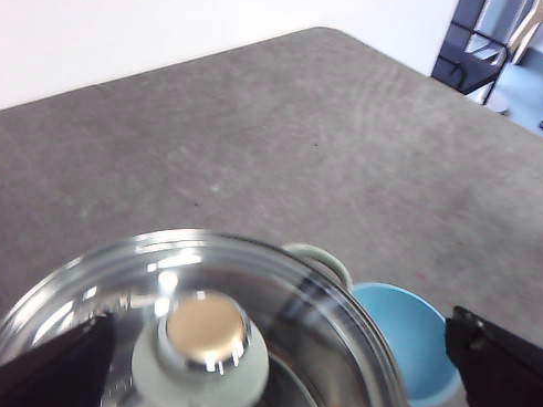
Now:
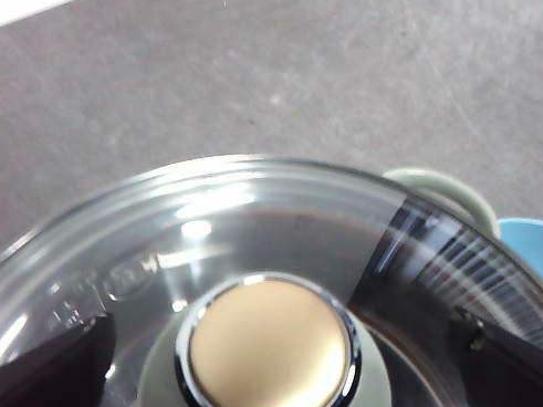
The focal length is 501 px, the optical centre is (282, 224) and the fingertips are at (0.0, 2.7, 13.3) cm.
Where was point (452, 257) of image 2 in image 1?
[318, 299]
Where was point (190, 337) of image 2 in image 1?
[166, 322]
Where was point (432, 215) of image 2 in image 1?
[310, 274]
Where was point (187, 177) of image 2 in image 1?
[155, 242]
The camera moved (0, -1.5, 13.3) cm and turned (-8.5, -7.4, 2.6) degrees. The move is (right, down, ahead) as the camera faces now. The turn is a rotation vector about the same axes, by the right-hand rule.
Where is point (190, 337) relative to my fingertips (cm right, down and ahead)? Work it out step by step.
In image 1: (166, 322)
Lens distortion: small
With the camera's turn undone = (166, 322) rotated by (8.5, 7.4, -2.6) degrees = (237, 249)
Disparity in y = 249 - 337 = -88 px
Pixels from centre = 249 - 224 = 25 px
Depth = (focal length × move down - pixels from centre × move ahead) / disparity = (501 × (-1.5) - 25 × 13.3) / (-88) = (-751.5 - 332.5) / (-88) = -1084 / (-88) = 12.3 cm
Right of the camera = (x - centre x) × depth / focal length = (190 - 282) × 12.3 / 501 = -2.3 cm
Down from the camera = (y - centre y) × depth / focal length = (337 - 224) × 12.3 / 501 = 2.8 cm
Offset = (right, down, depth) - fingertips = (-2.3, 2.8, 12.3) - (0.0, 2.7, 13.3) = (-2.3, 0.1, -1.0) cm
Between the fingers? maybe
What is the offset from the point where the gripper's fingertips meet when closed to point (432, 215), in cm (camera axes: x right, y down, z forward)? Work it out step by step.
In image 1: (310, 274)
Lens distortion: small
With the camera's turn undone = (310, 274) rotated by (8.5, 7.4, -2.6) degrees = (376, 197)
Disparity in x = 376 - 432 = -56 px
Pixels from centre = 376 - 282 = 94 px
Depth = (focal length × move right - pixels from centre × move ahead) / disparity = (501 × 0 - 94 × 13.3) / (-56) = (0 - 1250.2) / (-56) = -1250.2 / (-56) = 22.3 cm
Right of the camera = (x - centre x) × depth / focal length = (432 - 282) × 22.3 / 501 = 6.7 cm
Down from the camera = (y - centre y) × depth / focal length = (215 - 224) × 22.3 / 501 = -0.4 cm
Offset = (right, down, depth) - fingertips = (6.7, -0.4, 22.3) - (0.0, 2.7, 13.3) = (6.7, -3.1, 9.0) cm
Between the fingers? no
